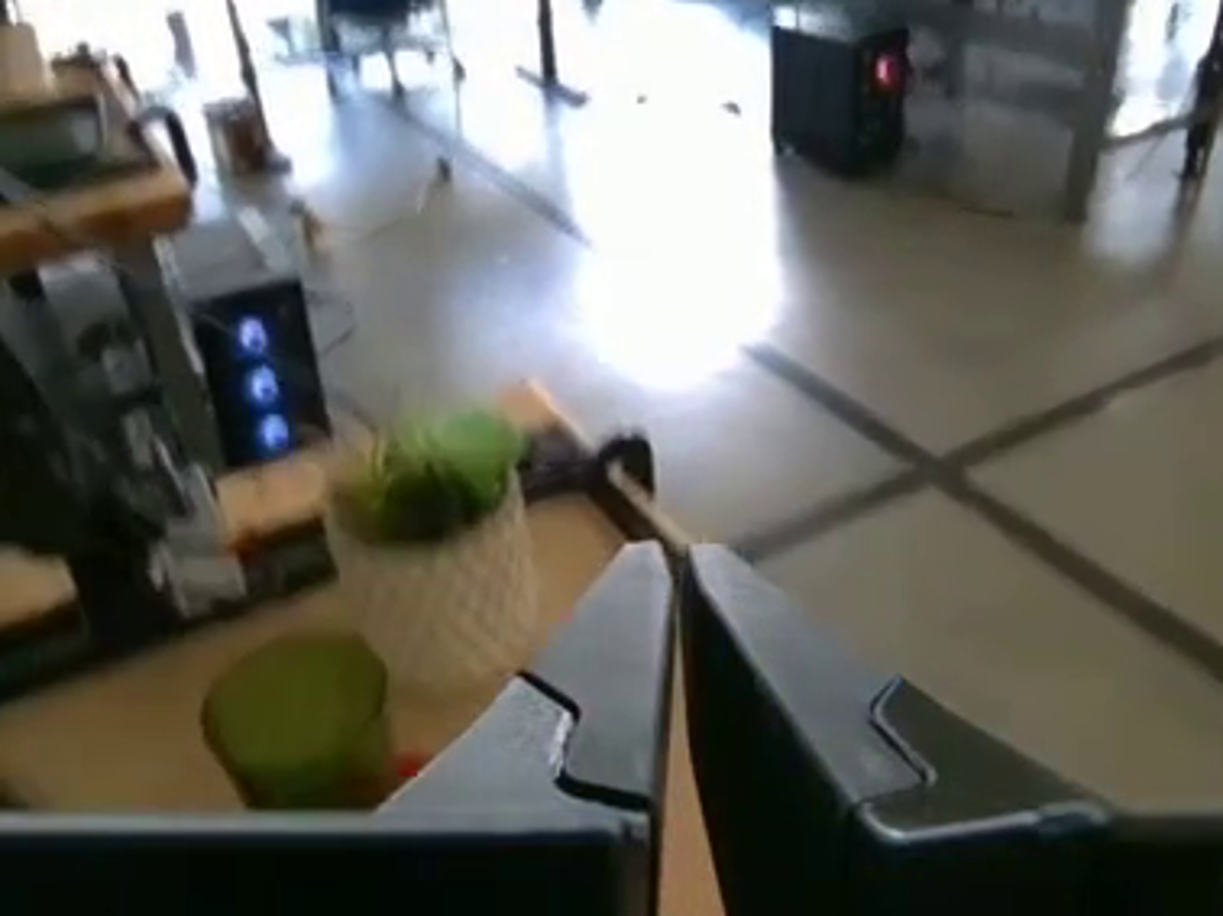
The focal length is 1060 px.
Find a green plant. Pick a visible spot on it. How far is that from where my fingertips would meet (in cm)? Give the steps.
Where the fingertips would meet: pixel (691, 605), depth ≈ 10.9 cm
Green plant: pixel (428, 480), depth ≈ 67.4 cm
Forward = object depth - fingertip depth = 67.4 - 10.9 = 56.5 cm
Right of the fingertips ≈ -11.2 cm
Down from the fingertips ≈ 1.7 cm
Total distance = √(forward² + right² + down²) = √(56.5² + (-11.2)² + 1.7²) = 57.6 cm
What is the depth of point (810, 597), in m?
2.06
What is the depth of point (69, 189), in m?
1.80
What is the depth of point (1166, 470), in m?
2.32
